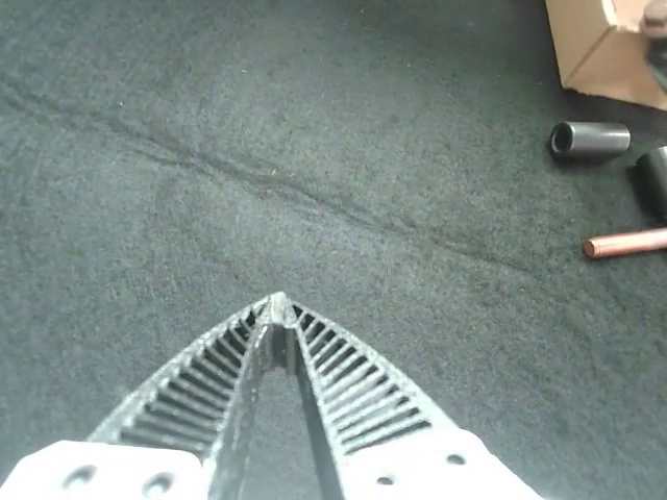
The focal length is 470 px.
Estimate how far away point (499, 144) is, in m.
0.227
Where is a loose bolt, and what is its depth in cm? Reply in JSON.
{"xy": [625, 245], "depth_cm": 20.9}
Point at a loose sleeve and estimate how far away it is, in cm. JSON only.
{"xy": [591, 139], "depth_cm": 22.1}
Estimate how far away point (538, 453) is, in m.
0.169
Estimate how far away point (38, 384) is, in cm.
14.7
